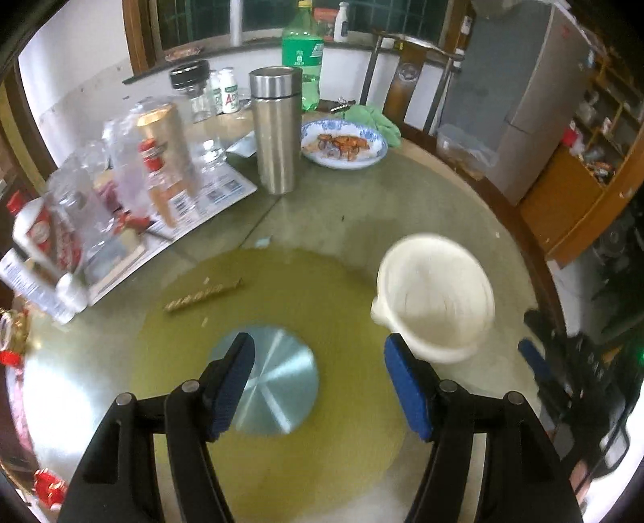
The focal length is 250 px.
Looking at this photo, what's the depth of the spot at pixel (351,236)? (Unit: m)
0.327 m
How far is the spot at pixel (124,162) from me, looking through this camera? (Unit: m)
0.230 m
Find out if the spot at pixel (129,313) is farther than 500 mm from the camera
no
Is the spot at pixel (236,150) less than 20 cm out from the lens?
no
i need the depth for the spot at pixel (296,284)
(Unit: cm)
27.8 cm
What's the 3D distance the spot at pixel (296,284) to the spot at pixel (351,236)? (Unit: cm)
10.4 cm
